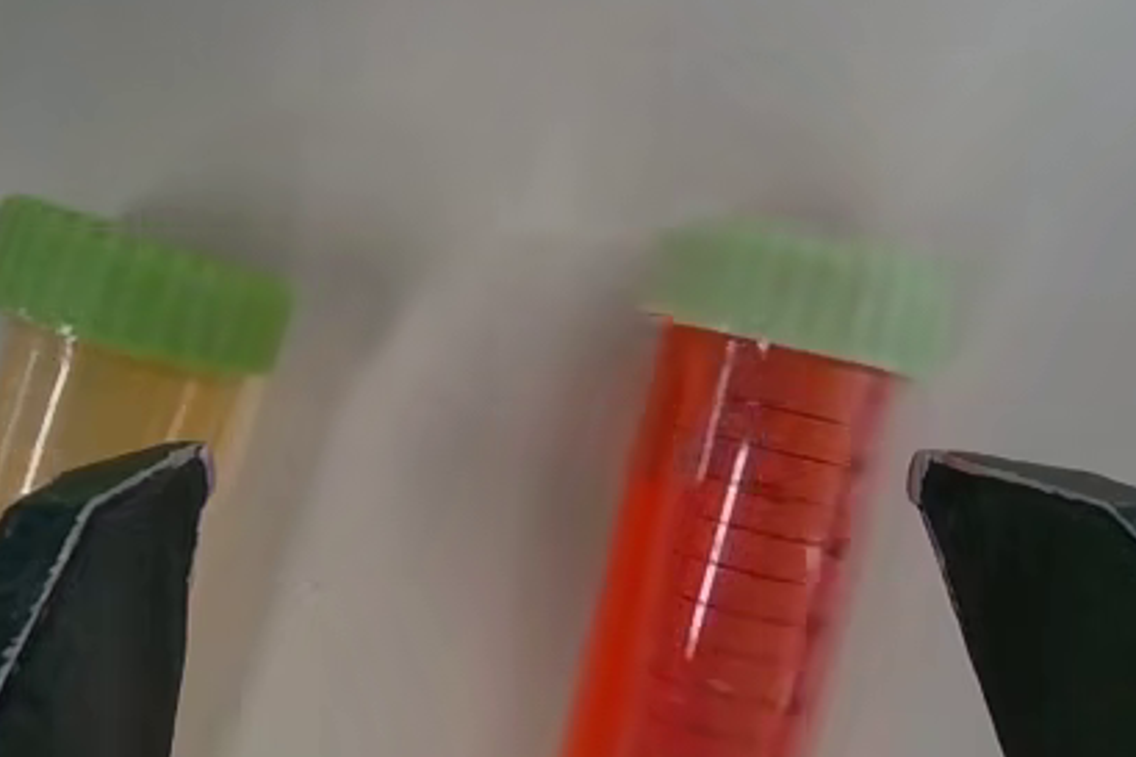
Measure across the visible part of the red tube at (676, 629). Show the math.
Real size ≈ 2.8 cm
Edge pixels: (596, 613), (824, 659)
Size in the image = √((824 - 596)² + (659 - 613)²) = 233 px
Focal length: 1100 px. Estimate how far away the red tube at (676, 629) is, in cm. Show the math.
Distance from the camera = focal length · real size / size in the image = 1100 · 2.8 / 233 = 13.2 cm
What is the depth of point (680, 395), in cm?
12.9
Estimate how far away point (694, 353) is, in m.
0.129
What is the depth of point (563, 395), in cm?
14.7
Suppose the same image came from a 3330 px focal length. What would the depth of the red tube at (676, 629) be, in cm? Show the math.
Distance from the camera = focal length · real size / size in the image = 3330 · 2.8 / 233 = 40.0 cm
